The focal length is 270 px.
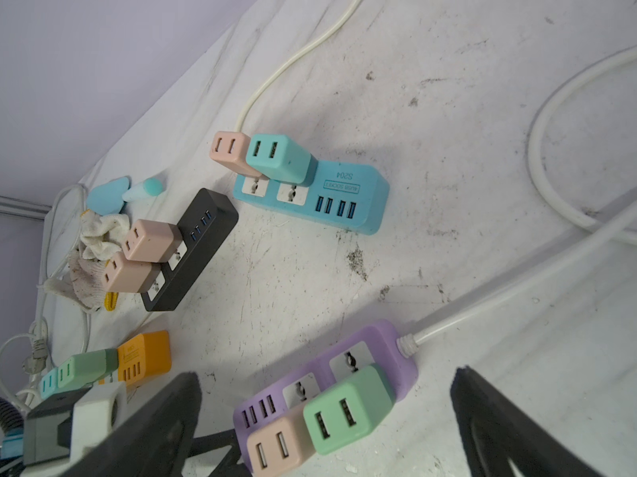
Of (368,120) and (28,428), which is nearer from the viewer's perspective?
(28,428)

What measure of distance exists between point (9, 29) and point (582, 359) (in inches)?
27.88

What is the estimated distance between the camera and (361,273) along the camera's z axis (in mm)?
236

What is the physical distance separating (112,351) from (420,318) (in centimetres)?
37.8

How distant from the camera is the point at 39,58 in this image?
0.409m

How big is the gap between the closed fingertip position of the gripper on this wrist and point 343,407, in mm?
79

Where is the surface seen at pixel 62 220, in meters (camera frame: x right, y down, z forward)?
(-0.581, -0.039, 0.618)

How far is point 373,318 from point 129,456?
18.1 cm

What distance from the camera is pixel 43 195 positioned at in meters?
0.667

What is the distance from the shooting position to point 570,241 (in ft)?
0.551

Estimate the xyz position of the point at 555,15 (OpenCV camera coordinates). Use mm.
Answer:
(174, -153, 190)

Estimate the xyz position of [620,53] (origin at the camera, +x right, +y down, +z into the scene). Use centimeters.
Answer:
(19.3, -11.1, 16.5)

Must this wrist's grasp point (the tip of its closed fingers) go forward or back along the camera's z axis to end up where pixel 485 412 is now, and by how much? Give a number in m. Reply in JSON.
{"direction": "back", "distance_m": 0.022}

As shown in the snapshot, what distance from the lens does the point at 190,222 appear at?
0.320m

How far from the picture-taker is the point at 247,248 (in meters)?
0.310

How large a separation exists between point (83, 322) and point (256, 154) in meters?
0.475

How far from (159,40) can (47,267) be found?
1.784 ft

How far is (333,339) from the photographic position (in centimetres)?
24.0

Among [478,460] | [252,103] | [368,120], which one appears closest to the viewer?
[478,460]

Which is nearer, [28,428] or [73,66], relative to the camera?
[28,428]

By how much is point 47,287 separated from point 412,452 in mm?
620

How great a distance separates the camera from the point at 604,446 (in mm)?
149

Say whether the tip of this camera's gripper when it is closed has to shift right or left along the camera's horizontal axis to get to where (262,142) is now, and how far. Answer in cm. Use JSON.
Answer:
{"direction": "left", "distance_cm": 4.5}

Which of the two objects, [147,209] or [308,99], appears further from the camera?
[147,209]

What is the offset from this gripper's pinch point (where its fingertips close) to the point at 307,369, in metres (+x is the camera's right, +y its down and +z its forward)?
(-0.009, 0.048, 0.118)

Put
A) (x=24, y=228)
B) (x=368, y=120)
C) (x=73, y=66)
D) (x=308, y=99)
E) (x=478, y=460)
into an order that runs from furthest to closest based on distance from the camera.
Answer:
(x=24, y=228), (x=73, y=66), (x=308, y=99), (x=368, y=120), (x=478, y=460)

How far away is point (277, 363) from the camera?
266 millimetres
